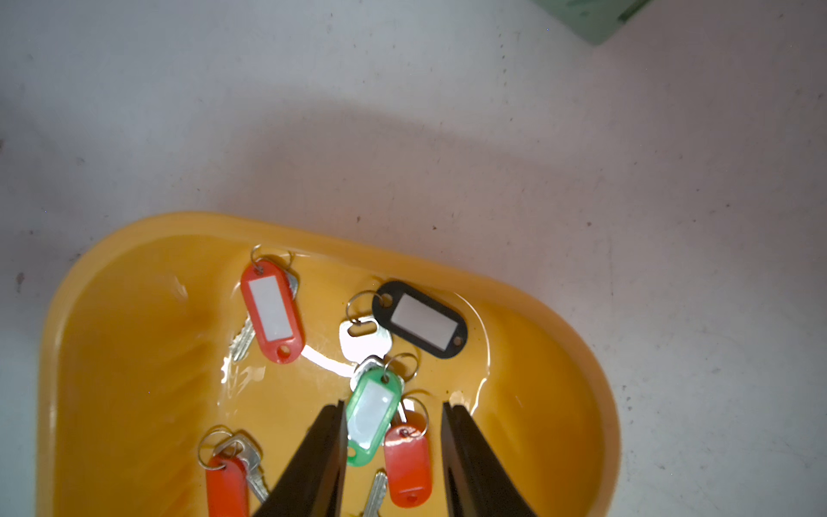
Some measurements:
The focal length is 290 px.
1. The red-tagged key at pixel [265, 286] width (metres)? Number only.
0.023
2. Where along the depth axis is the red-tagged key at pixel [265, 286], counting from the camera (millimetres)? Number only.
138
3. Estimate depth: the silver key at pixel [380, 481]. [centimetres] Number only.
15.6
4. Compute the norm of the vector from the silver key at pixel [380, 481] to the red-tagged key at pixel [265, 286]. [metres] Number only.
0.115
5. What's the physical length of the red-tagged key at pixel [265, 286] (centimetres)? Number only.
5.0
